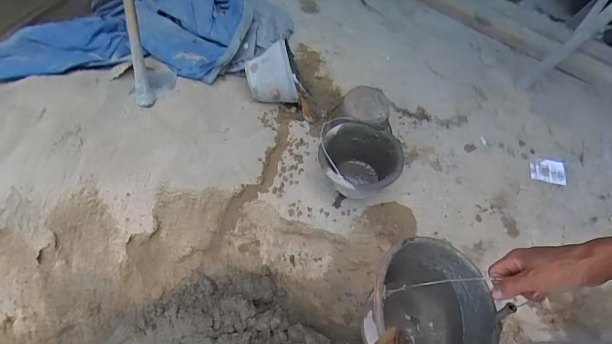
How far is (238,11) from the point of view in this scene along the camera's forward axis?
4.486ft

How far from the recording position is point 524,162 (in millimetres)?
1319

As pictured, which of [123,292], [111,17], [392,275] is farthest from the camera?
[111,17]

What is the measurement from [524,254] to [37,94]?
139.2cm

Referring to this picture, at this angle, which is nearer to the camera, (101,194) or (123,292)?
(101,194)

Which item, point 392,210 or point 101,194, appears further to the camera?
point 392,210

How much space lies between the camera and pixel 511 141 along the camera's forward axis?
4.426 feet

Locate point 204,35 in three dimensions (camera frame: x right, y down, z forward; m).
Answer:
(-0.391, -0.527, 1.406)

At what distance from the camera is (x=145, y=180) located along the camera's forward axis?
1062 millimetres

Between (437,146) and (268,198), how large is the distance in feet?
2.12

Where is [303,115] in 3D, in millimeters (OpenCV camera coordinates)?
(-9, -205, 1322)

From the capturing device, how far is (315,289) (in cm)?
122.9

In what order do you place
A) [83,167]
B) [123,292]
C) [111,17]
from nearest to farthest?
[83,167] → [123,292] → [111,17]

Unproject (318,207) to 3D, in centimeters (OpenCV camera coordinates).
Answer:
(3.9, 11.3, 117.4)

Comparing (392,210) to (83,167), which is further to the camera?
(392,210)

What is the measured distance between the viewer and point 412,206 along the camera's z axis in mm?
1204

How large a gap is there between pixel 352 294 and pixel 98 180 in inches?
33.66

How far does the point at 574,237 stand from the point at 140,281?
1432mm

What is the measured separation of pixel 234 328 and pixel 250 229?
1.028ft

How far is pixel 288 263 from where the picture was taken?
1245 mm

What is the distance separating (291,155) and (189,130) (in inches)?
13.53

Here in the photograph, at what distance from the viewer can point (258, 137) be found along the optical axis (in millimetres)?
1252

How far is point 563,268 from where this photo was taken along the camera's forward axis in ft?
1.51
